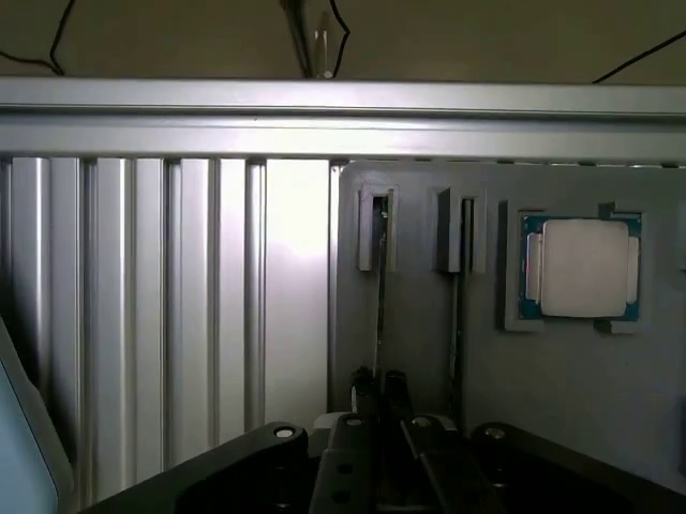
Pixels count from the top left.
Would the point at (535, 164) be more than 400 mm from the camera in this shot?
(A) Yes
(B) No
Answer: B
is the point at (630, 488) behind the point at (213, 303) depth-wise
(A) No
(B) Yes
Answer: A
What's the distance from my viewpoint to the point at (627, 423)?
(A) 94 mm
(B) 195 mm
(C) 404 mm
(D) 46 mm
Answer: B
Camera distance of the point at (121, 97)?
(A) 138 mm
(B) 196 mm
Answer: B
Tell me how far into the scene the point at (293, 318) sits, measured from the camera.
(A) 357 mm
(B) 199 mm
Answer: B
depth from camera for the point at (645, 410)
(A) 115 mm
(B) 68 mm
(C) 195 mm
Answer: C
